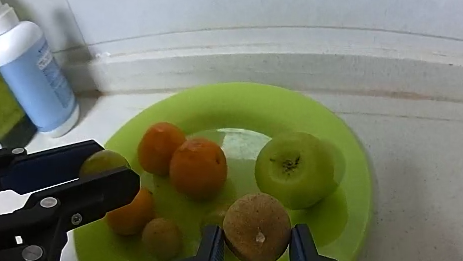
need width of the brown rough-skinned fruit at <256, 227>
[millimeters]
27
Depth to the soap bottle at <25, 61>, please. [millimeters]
228
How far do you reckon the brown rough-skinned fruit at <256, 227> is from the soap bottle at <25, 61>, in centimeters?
27.6
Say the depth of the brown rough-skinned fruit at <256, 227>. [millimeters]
111
